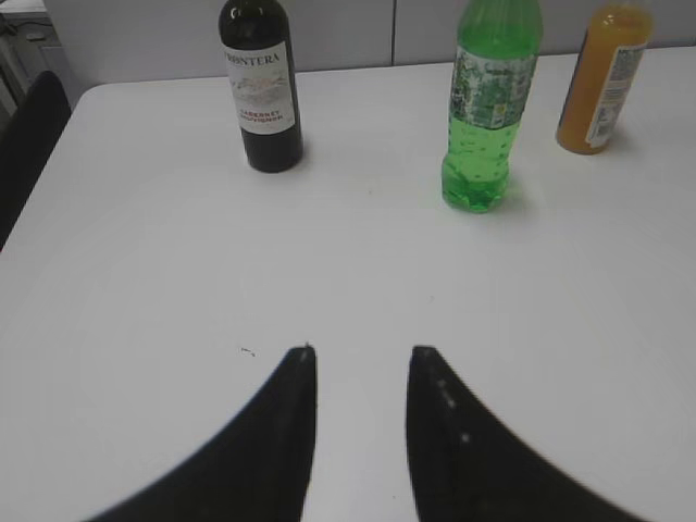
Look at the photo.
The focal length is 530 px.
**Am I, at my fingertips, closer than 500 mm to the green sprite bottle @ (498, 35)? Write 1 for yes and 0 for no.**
1

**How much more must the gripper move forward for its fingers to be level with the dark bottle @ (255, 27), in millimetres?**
approx. 387 mm

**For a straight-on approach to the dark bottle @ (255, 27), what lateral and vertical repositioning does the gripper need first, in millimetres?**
left by 86 mm / up by 87 mm

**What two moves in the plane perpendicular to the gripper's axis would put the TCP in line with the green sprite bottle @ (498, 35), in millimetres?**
right by 100 mm / up by 79 mm

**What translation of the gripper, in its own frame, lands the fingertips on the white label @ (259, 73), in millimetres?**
left by 86 mm / up by 50 mm / forward by 397 mm

